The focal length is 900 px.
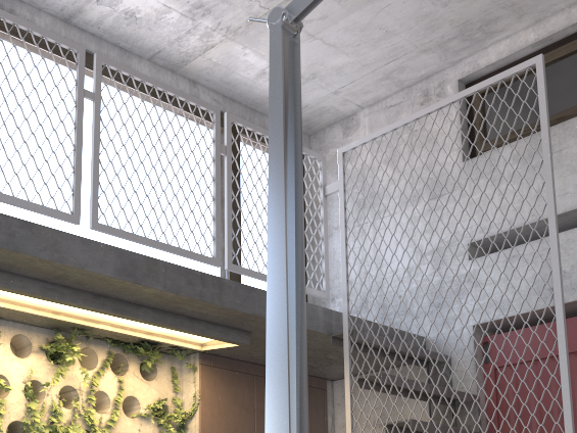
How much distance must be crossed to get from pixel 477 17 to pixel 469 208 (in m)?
1.18

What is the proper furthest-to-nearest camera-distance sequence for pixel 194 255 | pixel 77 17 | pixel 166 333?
pixel 77 17 > pixel 166 333 > pixel 194 255

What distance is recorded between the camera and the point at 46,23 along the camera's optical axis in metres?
5.84

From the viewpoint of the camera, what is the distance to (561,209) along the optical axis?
18.7 feet

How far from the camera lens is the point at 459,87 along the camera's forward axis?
21.5 ft

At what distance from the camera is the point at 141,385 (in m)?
5.50

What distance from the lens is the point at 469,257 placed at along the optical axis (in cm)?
608

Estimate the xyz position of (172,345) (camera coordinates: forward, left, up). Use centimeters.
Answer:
(554, 72, -79)

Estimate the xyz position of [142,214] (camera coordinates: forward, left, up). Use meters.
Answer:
(5.97, 0.96, 0.01)

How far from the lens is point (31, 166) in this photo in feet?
17.8

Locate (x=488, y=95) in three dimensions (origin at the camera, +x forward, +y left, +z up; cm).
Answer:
(648, -133, 78)

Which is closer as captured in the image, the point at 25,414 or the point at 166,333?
the point at 25,414

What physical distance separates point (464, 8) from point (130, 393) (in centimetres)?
317

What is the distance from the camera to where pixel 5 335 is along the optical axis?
491 cm

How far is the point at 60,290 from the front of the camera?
4.42 meters

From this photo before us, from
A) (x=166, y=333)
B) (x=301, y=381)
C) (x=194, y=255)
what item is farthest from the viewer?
(x=166, y=333)

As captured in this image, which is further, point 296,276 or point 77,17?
point 77,17

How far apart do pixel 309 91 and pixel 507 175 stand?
5.31 feet

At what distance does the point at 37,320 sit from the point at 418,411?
2.61m

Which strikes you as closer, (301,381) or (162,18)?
(301,381)

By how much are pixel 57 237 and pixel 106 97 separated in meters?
2.06

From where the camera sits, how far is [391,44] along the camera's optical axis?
6.38 meters

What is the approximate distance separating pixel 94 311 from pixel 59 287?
0.26m
